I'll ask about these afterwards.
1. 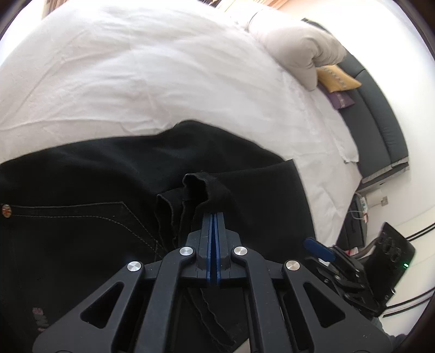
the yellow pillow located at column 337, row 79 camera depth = 92.1 cm
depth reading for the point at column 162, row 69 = 20.9 cm
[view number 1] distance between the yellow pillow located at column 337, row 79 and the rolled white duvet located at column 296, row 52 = 62.1 cm
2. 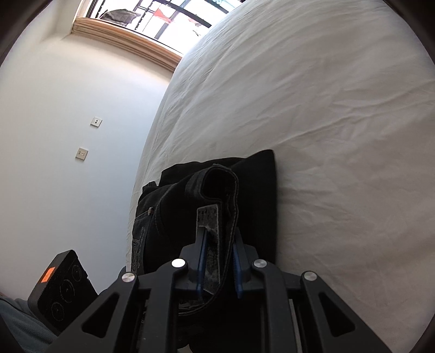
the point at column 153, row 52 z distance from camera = 149.0 cm
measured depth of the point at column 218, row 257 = 10.3 cm
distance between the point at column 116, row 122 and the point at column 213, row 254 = 147.7 cm
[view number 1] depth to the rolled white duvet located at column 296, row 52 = 66.2 cm
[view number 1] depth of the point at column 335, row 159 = 64.6 cm
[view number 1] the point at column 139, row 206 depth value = 12.3 cm
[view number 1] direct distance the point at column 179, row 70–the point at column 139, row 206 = 22.4 cm
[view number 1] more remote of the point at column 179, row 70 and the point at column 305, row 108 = the point at column 305, row 108
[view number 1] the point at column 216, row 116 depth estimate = 23.1 cm
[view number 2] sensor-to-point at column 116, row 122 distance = 114.3 cm
